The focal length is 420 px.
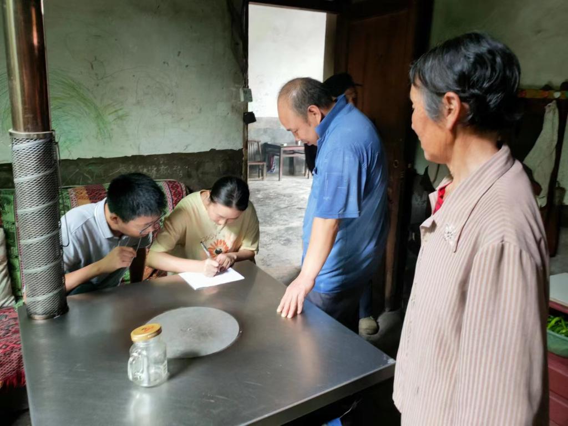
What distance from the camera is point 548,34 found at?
2.14 m

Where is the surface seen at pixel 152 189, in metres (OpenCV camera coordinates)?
(-0.51, -0.09, 1.61)

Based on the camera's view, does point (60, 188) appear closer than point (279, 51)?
Yes

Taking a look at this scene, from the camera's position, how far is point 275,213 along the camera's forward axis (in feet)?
19.0

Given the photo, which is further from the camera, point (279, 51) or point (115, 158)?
point (279, 51)

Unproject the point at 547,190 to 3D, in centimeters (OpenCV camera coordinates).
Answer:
(137, -12, 217)

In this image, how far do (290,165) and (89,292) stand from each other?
23.8ft

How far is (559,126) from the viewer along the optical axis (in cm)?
212

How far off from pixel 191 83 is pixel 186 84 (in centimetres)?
4

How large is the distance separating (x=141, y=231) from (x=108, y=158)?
132 cm

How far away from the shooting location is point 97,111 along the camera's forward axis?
2.66 meters

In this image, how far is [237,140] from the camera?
3.17 meters

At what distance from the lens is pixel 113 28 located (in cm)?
261

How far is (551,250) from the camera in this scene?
7.11ft

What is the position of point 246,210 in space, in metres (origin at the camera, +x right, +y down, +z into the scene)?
(-0.20, -0.01, 2.16)

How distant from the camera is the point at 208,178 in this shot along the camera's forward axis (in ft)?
10.1

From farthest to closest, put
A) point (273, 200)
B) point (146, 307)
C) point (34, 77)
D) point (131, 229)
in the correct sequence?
point (273, 200) > point (131, 229) > point (146, 307) > point (34, 77)

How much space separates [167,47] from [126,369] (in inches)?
91.8

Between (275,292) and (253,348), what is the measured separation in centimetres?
39

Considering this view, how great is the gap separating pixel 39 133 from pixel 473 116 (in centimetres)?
111

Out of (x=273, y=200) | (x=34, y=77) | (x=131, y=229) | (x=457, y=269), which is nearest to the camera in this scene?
(x=457, y=269)

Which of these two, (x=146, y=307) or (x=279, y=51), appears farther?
(x=279, y=51)

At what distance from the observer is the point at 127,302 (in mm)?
1410
